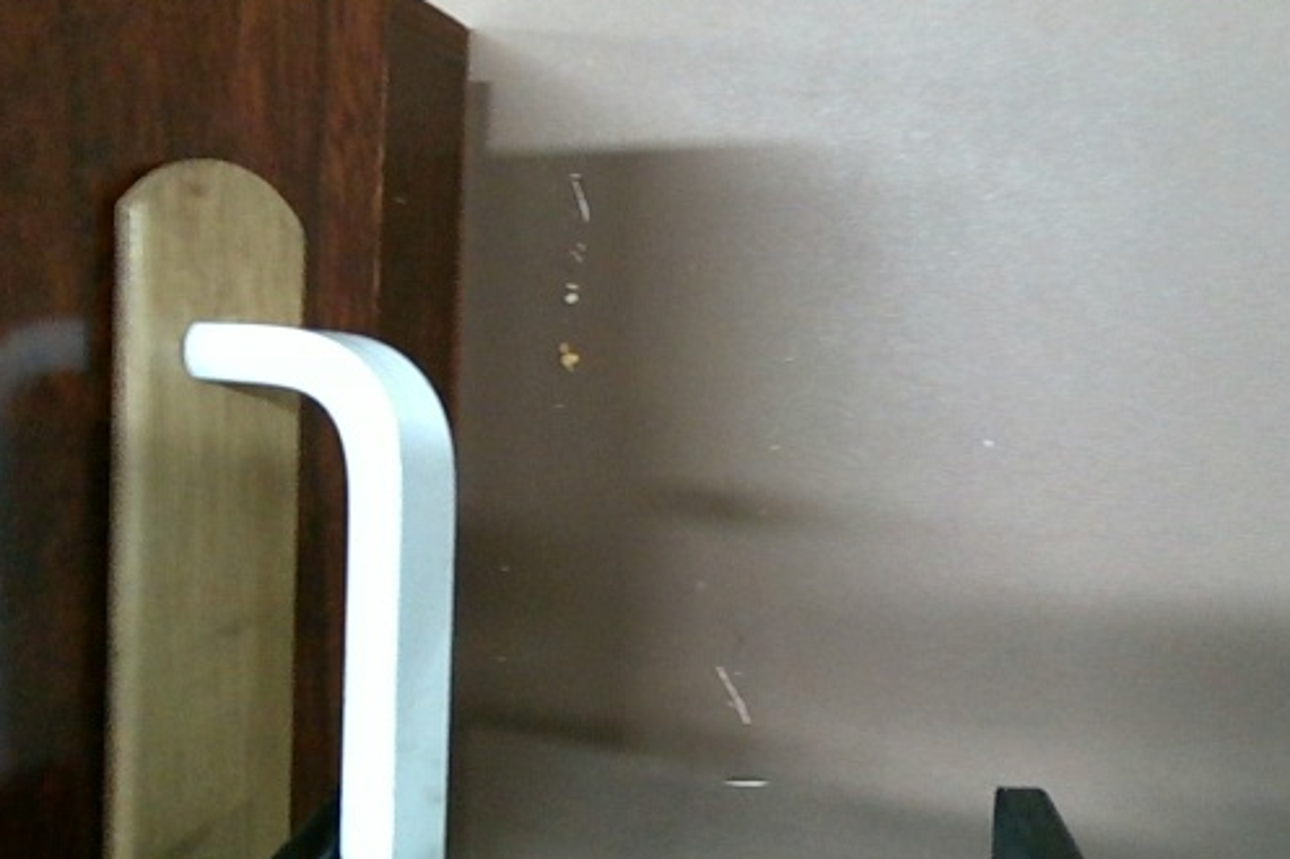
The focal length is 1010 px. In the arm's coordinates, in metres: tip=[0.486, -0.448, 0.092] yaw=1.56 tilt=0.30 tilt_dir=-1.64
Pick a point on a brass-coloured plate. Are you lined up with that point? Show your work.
Brass-coloured plate: pixel (198, 551)
Spot straight below the gripper: (842, 640)
Gap right in the image ~ -0.062 m
Gap up in the image ~ 0.047 m
Image right, in the arm's axes = (cos(yaw), sin(yaw)) = (cos(1.56), sin(1.56)) = (0.011, 1.000)
Image up, in the arm's axes = (-sin(yaw), cos(yaw)) = (-1.000, 0.011)
Move = gap right * image right + gap up * image up = -0.062 * (0.011, 1.000) + 0.047 * (-1.000, 0.011) = (-0.048, -0.061) m
Target = tip + move = (0.486, -0.448) + (-0.048, -0.061) = (0.438, -0.509) m
Length of the move = sqrt((-0.048)**2 + (-0.061)**2) = 0.078 m
Lined up (within 0.02 m)? 0.078 >= 0.02, so no
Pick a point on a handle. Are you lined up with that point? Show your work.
Handle: pixel (393, 676)
Spot straight below the gripper: (842, 640)
Gap right in the image ~ -0.023 m
Gap up in the image ~ 0.035 m (measured parallel to the ground, though from here the point appears below the landing spot)
Image right, in the arm's axes = (cos(yaw), sin(yaw)) = (cos(1.56), sin(1.56)) = (0.011, 1.000)
Image up, in the arm's axes = (-sin(yaw), cos(yaw)) = (-1.000, 0.011)
Move = gap right * image right + gap up * image up = -0.023 * (0.011, 1.000) + 0.035 * (-1.000, 0.011) = (-0.035, -0.023) m
Target = tip + move = (0.486, -0.448) + (-0.035, -0.023) = (0.451, -0.471) m
Length of the move = sqrt((-0.035)**2 + (-0.023)**2) = 0.042 m
Lined up (within 0.02 m)? 0.042 >= 0.02, so no
